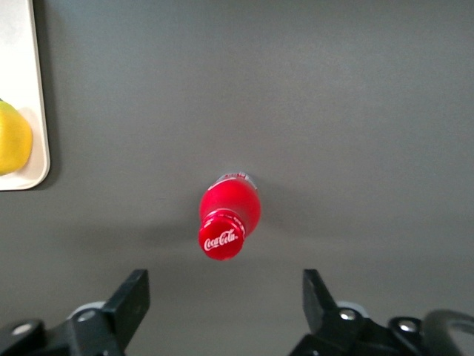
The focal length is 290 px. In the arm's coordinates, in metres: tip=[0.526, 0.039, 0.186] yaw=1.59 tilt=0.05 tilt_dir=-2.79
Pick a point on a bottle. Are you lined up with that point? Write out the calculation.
Bottle: at (229, 208)
Spot straight below the gripper: (224, 265)
Error right in the image ≈ 0.003 m
Error up in the image ≈ 0.030 m
Image right, in the arm's axes = (cos(yaw), sin(yaw)) = (cos(1.59), sin(1.59)) = (-0.019, 1.000)
Image up, in the arm's axes = (-sin(yaw), cos(yaw)) = (-1.000, -0.019)
Move = error right × image right + error up × image up = 0.003 × (-0.019, 1.000) + 0.030 × (-1.000, -0.019) = (-0.030, 0.002) m
Target = tip + move = (0.526, 0.039) + (-0.030, 0.002) = (0.496, 0.041) m
Distance to move = √((-0.030)² + 0.002²) = 0.030 m
Lined up (within 0.02 m)? 0.030 ≥ 0.02, so no
